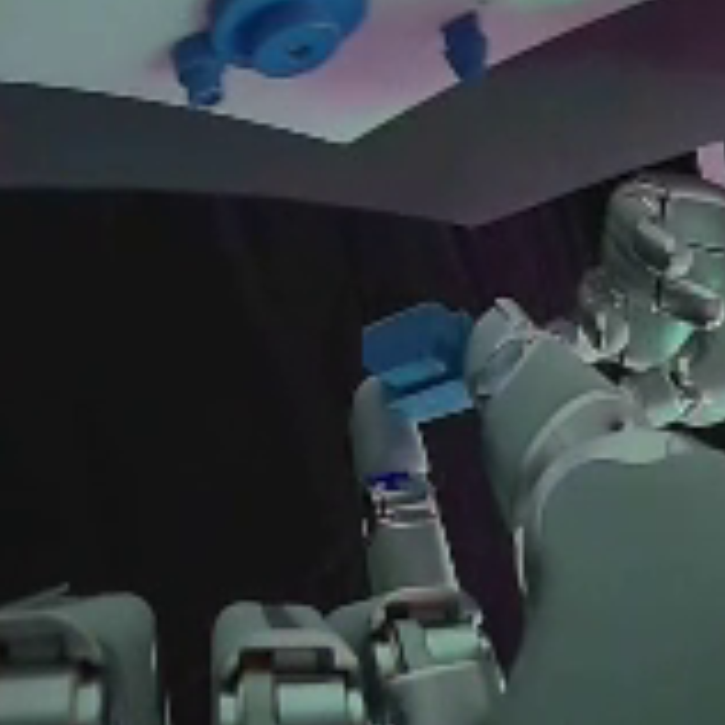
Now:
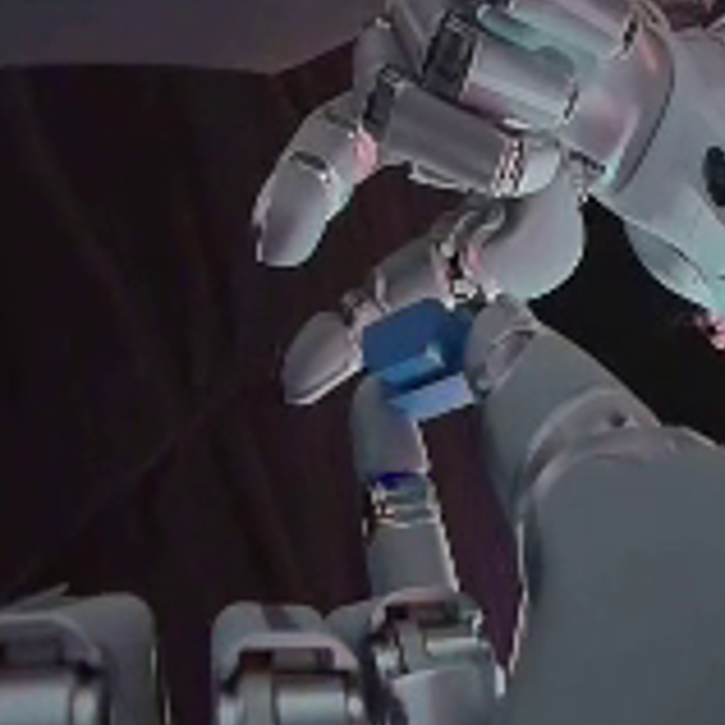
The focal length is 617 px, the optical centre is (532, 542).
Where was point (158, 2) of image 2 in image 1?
[419, 163]
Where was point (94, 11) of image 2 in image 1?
[376, 163]
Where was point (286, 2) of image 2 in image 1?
[512, 171]
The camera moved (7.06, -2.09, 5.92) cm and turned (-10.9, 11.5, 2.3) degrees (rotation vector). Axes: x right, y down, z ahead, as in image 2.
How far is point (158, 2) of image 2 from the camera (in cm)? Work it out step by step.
In image 1: (419, 163)
Lens distortion: too large to triangulate
Depth ≈ 31.6 cm
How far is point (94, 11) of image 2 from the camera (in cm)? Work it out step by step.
In image 1: (376, 163)
Lens distortion: too large to triangulate
Depth ≈ 27.8 cm
